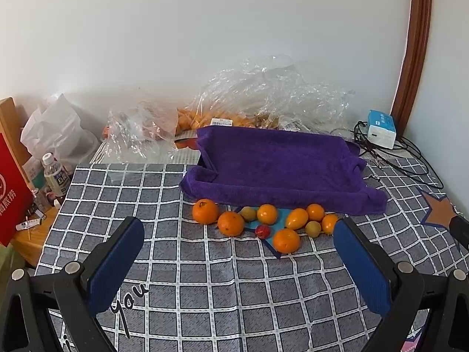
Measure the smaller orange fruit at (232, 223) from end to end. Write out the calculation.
Physical size ≈ 4.1 cm
Endpoints: (217, 223), (244, 223)
Size in the image = 244 - 217 = 27 px
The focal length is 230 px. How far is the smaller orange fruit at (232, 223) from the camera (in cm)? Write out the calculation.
Distance = focal length × physical size / size in the image = 230 × 4.1 / 27 = 34.9 cm
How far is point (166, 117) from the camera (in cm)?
53.7
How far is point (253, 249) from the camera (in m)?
0.320
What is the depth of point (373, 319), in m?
0.212
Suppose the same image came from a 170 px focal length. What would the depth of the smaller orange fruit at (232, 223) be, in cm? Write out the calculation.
Distance = focal length × physical size / size in the image = 170 × 4.1 / 27 = 25.8 cm
